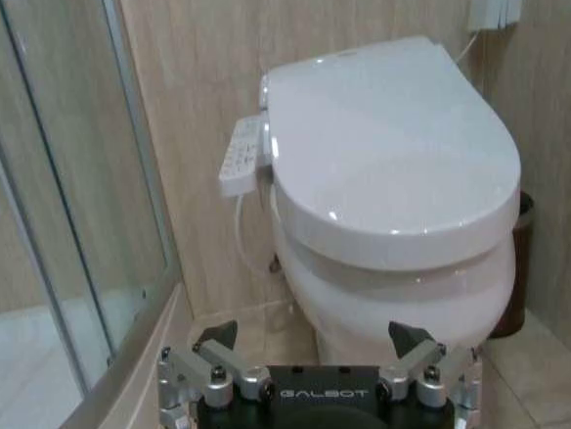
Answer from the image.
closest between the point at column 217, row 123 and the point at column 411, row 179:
the point at column 411, row 179
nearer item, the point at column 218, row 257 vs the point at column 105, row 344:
the point at column 105, row 344
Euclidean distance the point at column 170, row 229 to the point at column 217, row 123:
0.290 m
